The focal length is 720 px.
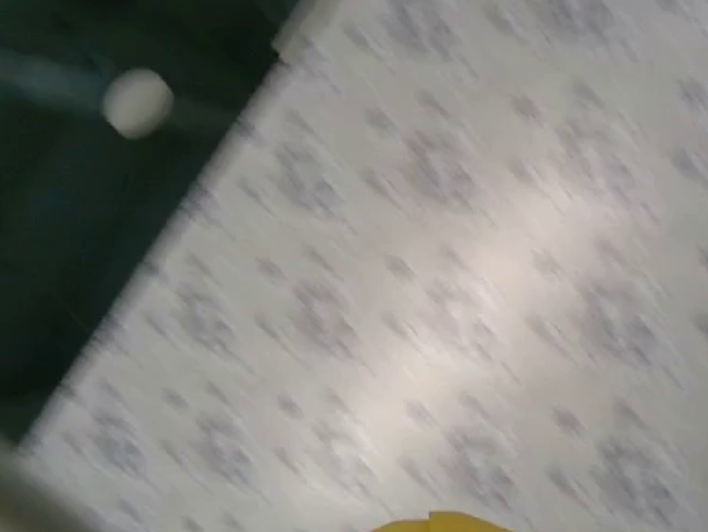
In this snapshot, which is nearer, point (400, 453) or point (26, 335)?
point (400, 453)

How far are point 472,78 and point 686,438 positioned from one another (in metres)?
0.23

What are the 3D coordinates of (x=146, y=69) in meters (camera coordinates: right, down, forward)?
(-0.661, -0.633, 2.395)

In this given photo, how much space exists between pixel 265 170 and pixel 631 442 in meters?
0.27

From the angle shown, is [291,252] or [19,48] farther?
[19,48]

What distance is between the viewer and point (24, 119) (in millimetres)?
2715

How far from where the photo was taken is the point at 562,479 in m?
0.39

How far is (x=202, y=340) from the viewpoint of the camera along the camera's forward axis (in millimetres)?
487

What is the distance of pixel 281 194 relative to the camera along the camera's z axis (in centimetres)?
45.9

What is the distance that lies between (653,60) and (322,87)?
0.632 feet

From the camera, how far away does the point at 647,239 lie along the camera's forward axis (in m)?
0.37

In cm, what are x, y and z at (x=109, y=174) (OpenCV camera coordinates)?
(-97.3, -36.6, 299.9)

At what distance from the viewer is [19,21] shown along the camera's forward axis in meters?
2.23

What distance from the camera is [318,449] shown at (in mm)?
454

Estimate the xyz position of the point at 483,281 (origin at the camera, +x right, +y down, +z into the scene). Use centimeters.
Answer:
(7.4, 0.9, 40.7)

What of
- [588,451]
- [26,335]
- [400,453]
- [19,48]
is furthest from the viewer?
[26,335]

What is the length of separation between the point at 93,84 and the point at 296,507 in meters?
2.17

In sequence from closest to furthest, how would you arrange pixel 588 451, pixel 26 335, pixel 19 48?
pixel 588 451 < pixel 19 48 < pixel 26 335

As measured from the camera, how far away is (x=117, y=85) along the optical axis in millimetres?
2388

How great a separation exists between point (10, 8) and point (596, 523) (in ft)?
7.70

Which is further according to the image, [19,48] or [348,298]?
[19,48]

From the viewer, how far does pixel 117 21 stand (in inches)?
93.37

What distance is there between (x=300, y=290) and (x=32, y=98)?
211.7 cm
